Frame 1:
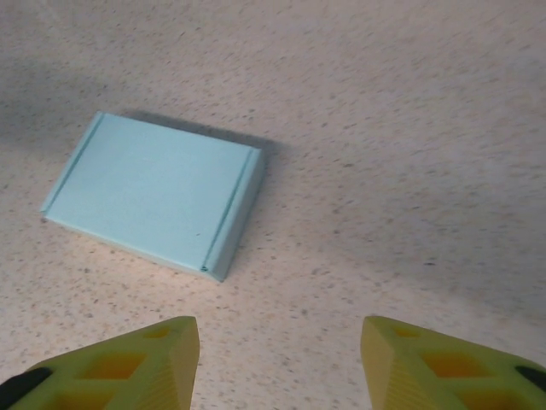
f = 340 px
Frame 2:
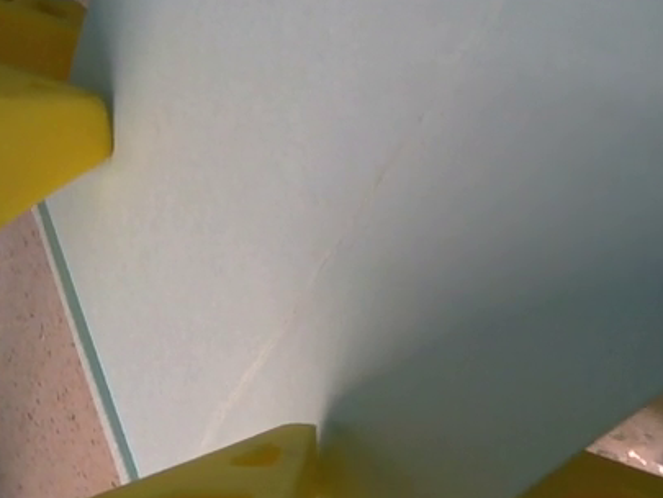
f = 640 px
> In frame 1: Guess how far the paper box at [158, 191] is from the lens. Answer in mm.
256 millimetres.
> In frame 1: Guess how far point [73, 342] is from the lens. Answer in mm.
266 millimetres.
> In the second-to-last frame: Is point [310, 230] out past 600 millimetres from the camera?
No.
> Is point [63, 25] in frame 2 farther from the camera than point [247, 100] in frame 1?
No.
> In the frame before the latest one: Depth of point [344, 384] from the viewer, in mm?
231 millimetres.
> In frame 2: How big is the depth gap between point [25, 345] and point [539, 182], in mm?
294 millimetres.
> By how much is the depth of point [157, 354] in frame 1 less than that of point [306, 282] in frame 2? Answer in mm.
36 millimetres.
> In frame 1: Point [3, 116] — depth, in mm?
365 millimetres.
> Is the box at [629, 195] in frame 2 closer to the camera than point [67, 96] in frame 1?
Yes.
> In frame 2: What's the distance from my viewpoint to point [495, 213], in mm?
73 millimetres.
